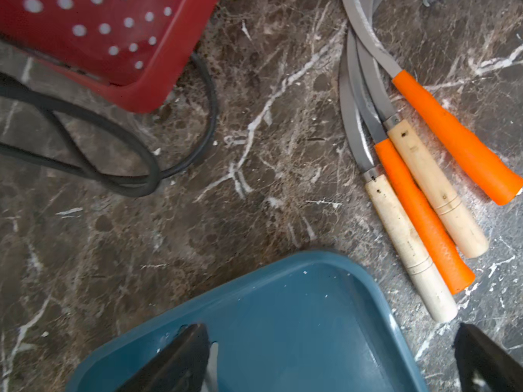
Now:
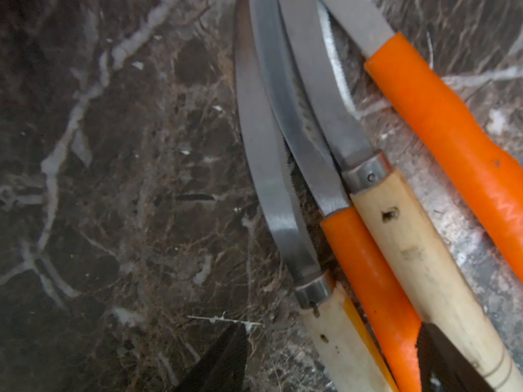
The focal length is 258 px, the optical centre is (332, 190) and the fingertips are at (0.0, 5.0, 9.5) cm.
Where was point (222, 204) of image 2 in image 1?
[328, 142]
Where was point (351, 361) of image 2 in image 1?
[391, 201]
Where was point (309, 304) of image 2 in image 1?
[371, 178]
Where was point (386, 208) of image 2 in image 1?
[402, 131]
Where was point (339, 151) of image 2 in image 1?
[382, 112]
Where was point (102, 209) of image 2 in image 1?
[272, 146]
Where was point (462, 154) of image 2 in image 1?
[431, 112]
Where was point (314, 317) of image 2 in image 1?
[374, 182]
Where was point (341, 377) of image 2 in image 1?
[386, 208]
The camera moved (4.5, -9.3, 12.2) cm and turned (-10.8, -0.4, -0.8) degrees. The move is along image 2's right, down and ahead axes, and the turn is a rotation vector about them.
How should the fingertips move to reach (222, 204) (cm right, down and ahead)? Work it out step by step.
Match in image 1: (328, 142)
Lens distortion: small
Without the rotation = (328, 142) rotated by (10.8, 0.4, 0.8) degrees = (331, 89)
Disparity in y = 89 - 204 = -115 px
Pixels from centre = 89 - 190 = -101 px
Depth = (focal length * move down - pixels from centre * move ahead) / disparity = (258 * (-9.3) - (-101) * 12.2) / (-115) = (-2399.4 - (-1232.2)) / (-115) = -1167.2 / (-115) = 10.1 cm
Right of the camera = (x - centre x) * depth / focal length = (222 - 332) * 10.1 / 258 = -4.3 cm
Down from the camera = (y - centre y) * depth / focal length = (204 - 190) * 10.1 / 258 = 0.5 cm
Offset = (right, down, depth) - fingertips = (-4.3, 0.5, 10.1) - (0.0, 5.0, 9.5) = (-4.3, -4.5, 0.6) cm
If I closed now, would that point be between the fingertips? no
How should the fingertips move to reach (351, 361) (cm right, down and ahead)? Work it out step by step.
Match in image 1: (391, 201)
Lens distortion: small
Without the rotation = (391, 201) rotated by (10.8, 0.4, 0.8) degrees = (394, 153)
Disparity in y = 153 - 361 = -208 px
Pixels from centre = 153 - 190 = -37 px
Depth = (focal length * move down - pixels from centre * move ahead) / disparity = (258 * (-9.3) - (-37) * 12.2) / (-208) = (-2399.4 - (-451.4)) / (-208) = -1948 / (-208) = 9.4 cm
Right of the camera ~ 0.7 cm
Down from the camera ~ 5.8 cm
Offset = (right, down, depth) - fingertips = (0.7, 5.8, 9.4) - (0.0, 5.0, 9.5) = (0.7, 0.8, -0.1) cm
If I closed now, would that point be between the fingertips? yes
